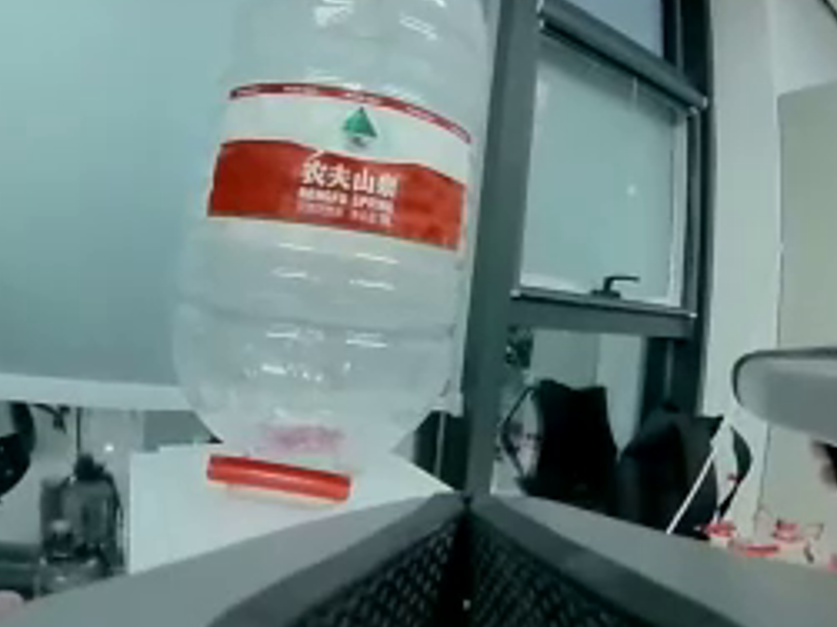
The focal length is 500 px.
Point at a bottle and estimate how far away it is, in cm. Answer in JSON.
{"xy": [315, 321], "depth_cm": 32.0}
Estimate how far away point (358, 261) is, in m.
0.33
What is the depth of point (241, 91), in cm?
33.4
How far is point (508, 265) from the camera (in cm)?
115.3
